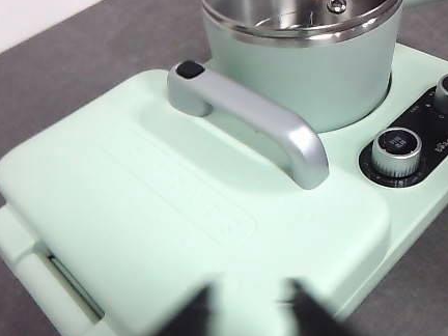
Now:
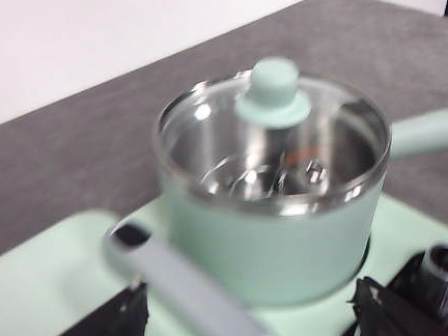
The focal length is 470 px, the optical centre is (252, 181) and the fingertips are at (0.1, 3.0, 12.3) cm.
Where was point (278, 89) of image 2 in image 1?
out of view
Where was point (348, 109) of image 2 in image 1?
out of view
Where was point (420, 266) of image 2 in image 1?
[434, 94]
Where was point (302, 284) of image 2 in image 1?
[335, 109]
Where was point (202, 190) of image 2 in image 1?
[245, 27]
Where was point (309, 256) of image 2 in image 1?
[337, 81]
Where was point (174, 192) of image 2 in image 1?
[222, 40]
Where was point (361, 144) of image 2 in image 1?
out of view
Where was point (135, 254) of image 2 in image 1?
[196, 81]
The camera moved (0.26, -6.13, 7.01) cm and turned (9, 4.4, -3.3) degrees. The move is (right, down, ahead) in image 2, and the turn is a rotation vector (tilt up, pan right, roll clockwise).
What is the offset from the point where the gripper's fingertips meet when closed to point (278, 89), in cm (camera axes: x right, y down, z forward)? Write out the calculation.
Same point in image 1: out of view, so can't triangulate
Depth by eye ≈ 29.3 cm
Right of the camera = (x - centre x) · depth / focal length = (278 - 252) · 29.3 / 470 = 1.6 cm
Down from the camera = (y - centre y) · depth / focal length = (89 - 181) · 29.3 / 470 = -5.7 cm
Offset = (right, down, depth) - fingertips = (1.6, -5.7, 29.3) - (0.1, 3.0, 12.3) = (1.5, -8.7, 17.0) cm
If I closed now, would that point be between the fingertips? no
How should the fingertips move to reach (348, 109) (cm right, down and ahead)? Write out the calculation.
Same point in image 1: out of view, so can't triangulate
Depth by eye ≈ 35.7 cm
Right of the camera = (x - centre x) · depth / focal length = (348 - 252) · 35.7 / 470 = 7.3 cm
Down from the camera = (y - centre y) · depth / focal length = (109 - 181) · 35.7 / 470 = -5.5 cm
Offset = (right, down, depth) - fingertips = (7.3, -5.5, 35.7) - (0.1, 3.0, 12.3) = (7.2, -8.5, 23.4) cm
If I closed now, would that point be between the fingertips? no
